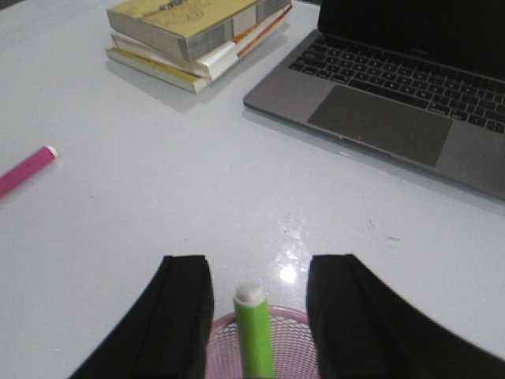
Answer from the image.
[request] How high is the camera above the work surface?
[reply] 26.8 centimeters
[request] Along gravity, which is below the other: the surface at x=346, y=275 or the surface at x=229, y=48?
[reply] the surface at x=229, y=48
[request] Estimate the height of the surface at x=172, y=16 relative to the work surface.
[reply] 7.2 centimeters
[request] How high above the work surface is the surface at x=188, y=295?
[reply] 18.4 centimeters
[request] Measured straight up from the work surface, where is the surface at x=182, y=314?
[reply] 18.7 centimeters
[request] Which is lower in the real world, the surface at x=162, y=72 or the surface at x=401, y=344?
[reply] the surface at x=162, y=72
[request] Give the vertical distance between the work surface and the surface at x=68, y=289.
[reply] 0.0 centimeters
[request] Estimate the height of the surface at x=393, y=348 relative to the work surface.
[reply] 19.2 centimeters
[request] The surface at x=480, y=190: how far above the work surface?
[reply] 0.0 centimeters
